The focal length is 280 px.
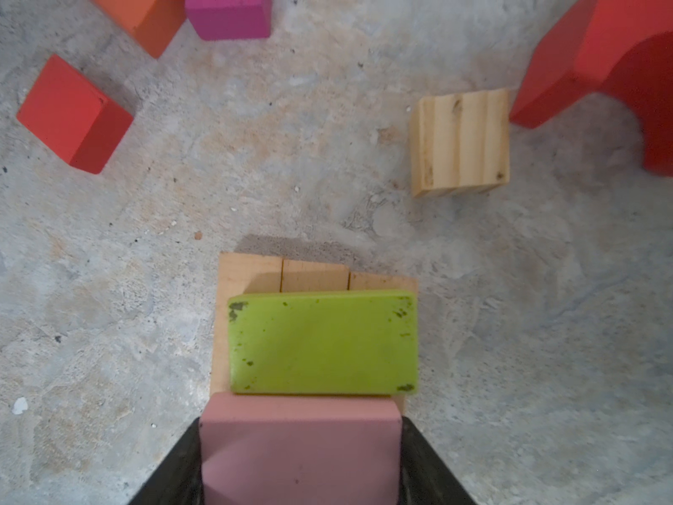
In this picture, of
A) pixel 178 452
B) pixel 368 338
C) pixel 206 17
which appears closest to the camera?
pixel 178 452

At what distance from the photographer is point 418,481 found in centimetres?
6.6

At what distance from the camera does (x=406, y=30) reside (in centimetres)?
12.2

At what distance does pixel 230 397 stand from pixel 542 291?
4.84 inches

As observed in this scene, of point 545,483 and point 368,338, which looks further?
point 545,483

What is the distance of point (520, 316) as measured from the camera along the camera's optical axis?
120mm

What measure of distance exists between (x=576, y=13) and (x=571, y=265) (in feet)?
0.254

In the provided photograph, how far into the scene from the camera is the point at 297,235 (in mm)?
119

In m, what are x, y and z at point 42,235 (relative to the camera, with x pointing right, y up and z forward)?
(-0.137, 0.008, 0.117)

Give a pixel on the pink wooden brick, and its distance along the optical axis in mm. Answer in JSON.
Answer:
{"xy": [299, 450], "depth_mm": 80}

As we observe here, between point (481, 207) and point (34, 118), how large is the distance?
181 millimetres

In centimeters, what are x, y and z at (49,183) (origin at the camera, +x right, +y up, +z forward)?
(-13.2, 3.0, 11.7)

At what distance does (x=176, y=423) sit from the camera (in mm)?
116

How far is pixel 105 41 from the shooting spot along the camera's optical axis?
119 millimetres

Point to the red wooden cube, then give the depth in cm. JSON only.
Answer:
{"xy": [72, 114], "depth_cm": 10.3}

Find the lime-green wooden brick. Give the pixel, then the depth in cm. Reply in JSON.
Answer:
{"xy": [321, 343], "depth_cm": 8.8}

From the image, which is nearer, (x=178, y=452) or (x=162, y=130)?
(x=178, y=452)

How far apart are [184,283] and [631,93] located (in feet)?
0.596

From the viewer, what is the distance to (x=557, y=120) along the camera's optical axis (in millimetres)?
121

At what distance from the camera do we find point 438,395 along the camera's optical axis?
0.118 m
